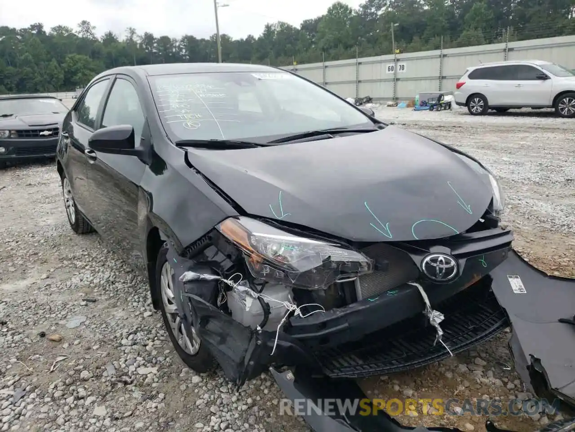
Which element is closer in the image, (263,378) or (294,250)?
(294,250)

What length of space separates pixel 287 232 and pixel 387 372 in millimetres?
686

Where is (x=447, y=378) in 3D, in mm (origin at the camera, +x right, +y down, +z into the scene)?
(787, 798, 2281)

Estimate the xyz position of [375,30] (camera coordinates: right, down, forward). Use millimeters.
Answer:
(13762, -28819, 72188)

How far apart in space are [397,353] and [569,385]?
70cm

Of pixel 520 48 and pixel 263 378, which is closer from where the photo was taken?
pixel 263 378

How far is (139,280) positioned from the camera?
3.67 meters

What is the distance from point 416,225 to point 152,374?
64.2 inches

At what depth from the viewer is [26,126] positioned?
9094 mm

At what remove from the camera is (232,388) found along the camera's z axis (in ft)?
7.78

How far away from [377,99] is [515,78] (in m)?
11.1

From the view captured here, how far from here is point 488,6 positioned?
60.1 meters

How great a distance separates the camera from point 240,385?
1802mm

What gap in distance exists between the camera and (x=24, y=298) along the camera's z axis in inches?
139

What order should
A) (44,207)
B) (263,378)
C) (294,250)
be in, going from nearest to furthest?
(294,250) < (263,378) < (44,207)

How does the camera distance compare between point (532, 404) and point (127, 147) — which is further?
point (127, 147)

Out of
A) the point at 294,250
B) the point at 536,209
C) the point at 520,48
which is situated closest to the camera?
the point at 294,250

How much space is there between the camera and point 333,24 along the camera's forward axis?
254 ft

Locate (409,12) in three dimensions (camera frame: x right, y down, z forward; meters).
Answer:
(17.85, -29.68, 67.75)

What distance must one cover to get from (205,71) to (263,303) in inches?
86.2

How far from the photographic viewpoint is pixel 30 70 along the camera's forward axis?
238 ft

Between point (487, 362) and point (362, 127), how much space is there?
164cm

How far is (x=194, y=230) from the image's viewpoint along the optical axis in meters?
2.05
